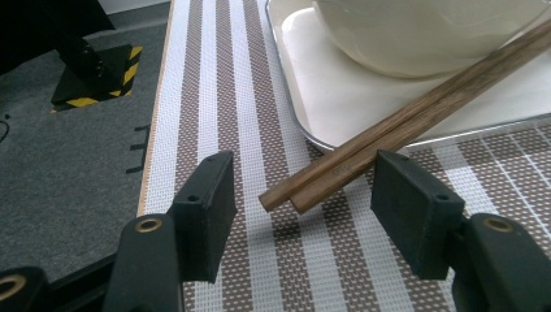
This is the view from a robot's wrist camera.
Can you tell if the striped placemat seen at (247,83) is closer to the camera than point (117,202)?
yep
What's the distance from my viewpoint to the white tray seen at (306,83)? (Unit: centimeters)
17 centimeters
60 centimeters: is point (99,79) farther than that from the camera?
yep
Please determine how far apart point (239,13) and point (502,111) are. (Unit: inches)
7 inches
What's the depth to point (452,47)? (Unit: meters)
0.12 meters
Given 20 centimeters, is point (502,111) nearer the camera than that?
yep
